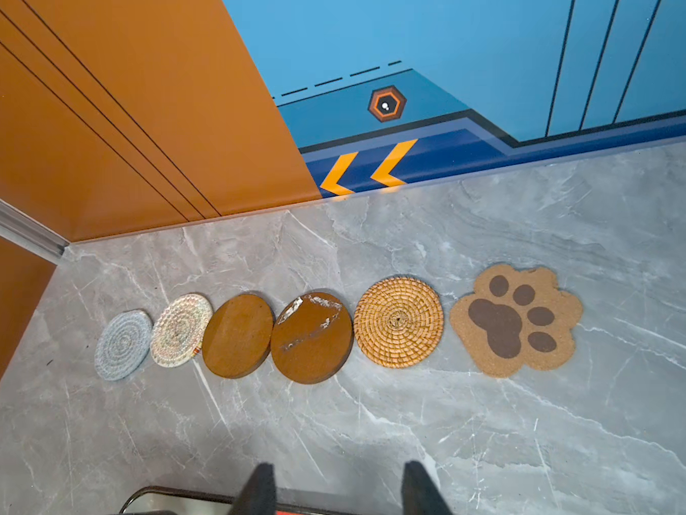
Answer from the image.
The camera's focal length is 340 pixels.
Would a 100 mm advance of the TCP along its approach vector fall short of the paw coaster near (x=518, y=322)?
a: No
b: Yes
b
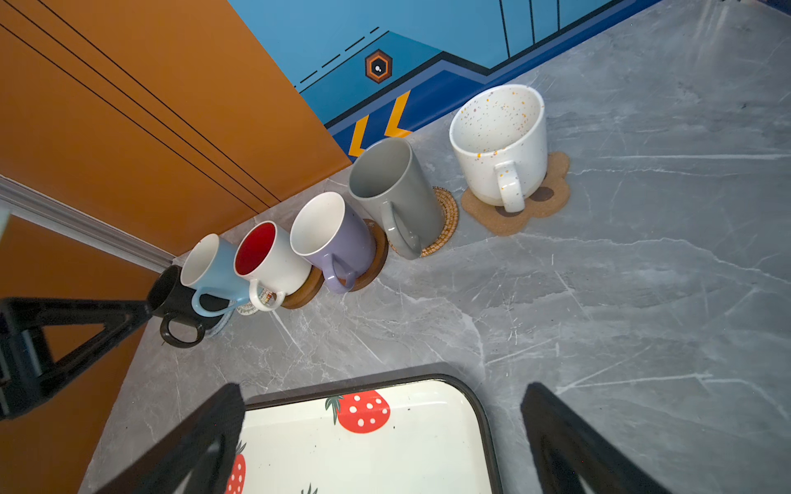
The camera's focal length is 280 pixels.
Would a 600 mm advance of the TCP along its approach vector fall short of the brown paw-shaped coaster near (x=552, y=192)?
a: No
b: Yes
a
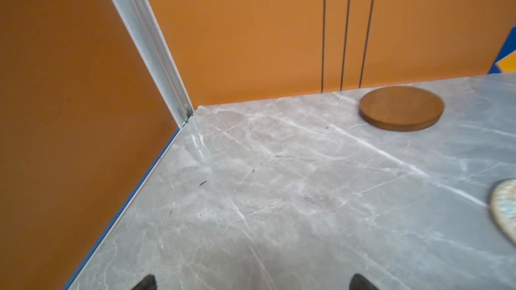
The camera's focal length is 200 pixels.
Would a 580 mm advance of the TCP along its approach vector fall short of the brown disc near (x=401, y=108)?
a: No
b: Yes
a
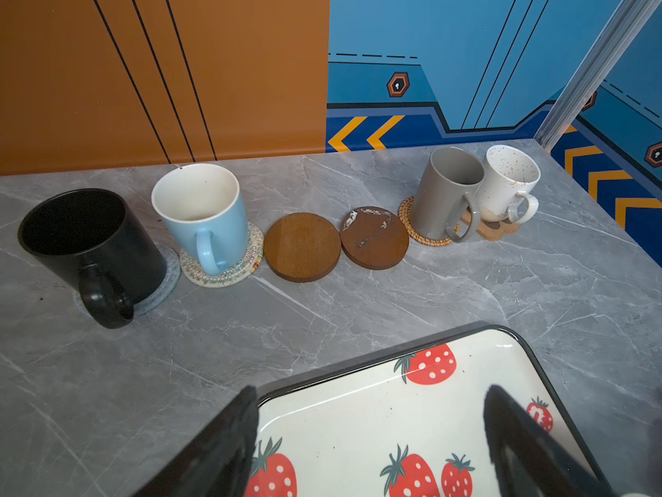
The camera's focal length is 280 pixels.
Would a 140 mm advance of the TCP along its approach vector fall short of the tan woven coaster near (x=414, y=228)?
a: No
b: Yes
b
